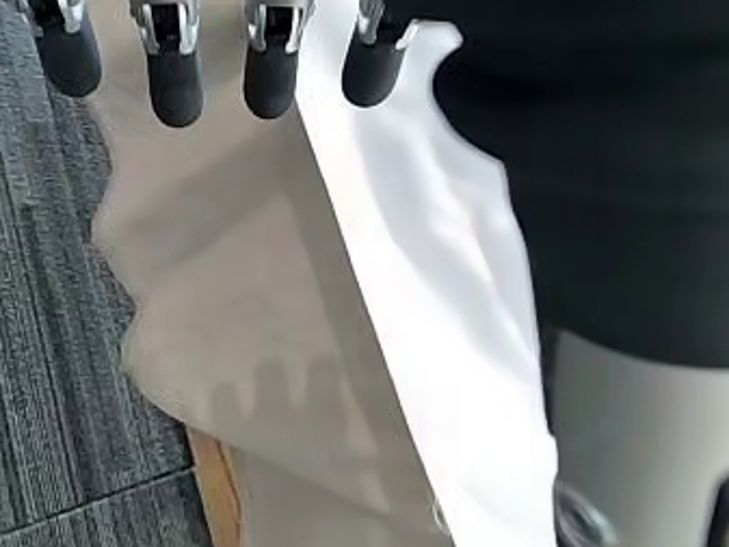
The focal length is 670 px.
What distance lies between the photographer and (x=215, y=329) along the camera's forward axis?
0.332 metres

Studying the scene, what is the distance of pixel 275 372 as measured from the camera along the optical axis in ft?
1.004

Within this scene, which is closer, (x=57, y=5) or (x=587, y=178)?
(x=587, y=178)

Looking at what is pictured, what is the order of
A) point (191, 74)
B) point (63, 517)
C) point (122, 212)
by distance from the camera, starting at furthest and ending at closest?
point (63, 517) > point (122, 212) > point (191, 74)

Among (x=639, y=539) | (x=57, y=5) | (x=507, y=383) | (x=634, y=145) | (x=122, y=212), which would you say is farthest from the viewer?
(x=122, y=212)

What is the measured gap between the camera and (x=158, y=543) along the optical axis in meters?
0.700

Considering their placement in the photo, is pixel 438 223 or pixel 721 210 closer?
pixel 721 210

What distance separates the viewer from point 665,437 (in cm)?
7.1

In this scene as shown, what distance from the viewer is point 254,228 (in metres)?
0.329

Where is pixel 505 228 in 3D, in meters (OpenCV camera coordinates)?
(0.048, -0.016, 0.244)

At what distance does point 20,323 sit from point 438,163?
1.937 ft

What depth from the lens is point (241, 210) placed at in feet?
1.094

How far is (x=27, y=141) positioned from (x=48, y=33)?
69.2 cm

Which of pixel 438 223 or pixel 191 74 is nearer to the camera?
pixel 191 74

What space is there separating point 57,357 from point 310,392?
50.2cm

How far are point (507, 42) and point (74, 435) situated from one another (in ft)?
2.367

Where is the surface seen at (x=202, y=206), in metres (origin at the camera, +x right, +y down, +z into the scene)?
(-0.086, -0.035, 0.348)

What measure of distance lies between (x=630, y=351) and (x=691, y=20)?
0.031 m

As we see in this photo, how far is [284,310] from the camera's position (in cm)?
31.1

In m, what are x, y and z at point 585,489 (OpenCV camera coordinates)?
(0.024, 0.024, 0.080)

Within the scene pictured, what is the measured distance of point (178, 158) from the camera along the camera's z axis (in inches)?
14.16

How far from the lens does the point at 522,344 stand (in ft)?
0.790

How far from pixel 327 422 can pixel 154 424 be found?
508 millimetres
